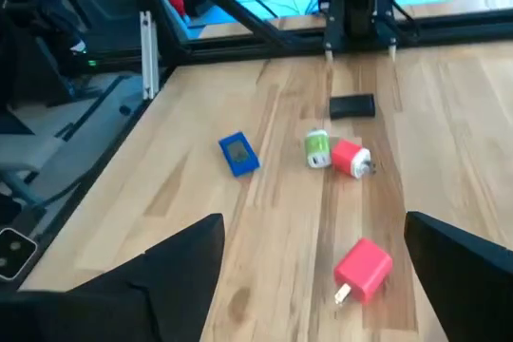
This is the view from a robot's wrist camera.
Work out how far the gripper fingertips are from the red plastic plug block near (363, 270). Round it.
16 centimeters
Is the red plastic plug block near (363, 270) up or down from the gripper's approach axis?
down
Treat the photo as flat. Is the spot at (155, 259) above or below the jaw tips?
below
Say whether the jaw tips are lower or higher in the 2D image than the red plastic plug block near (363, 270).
higher
